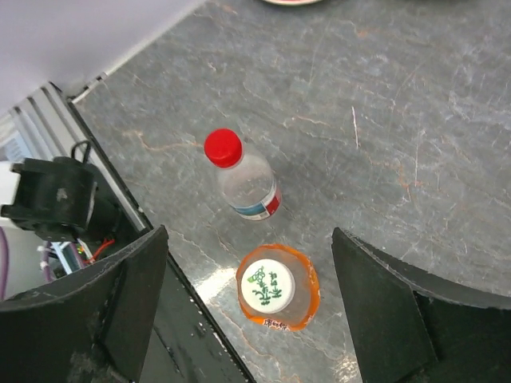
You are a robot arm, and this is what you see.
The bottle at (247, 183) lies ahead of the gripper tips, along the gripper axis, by 12.8 centimetres.
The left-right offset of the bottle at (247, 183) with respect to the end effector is 0.3 centimetres to the left.
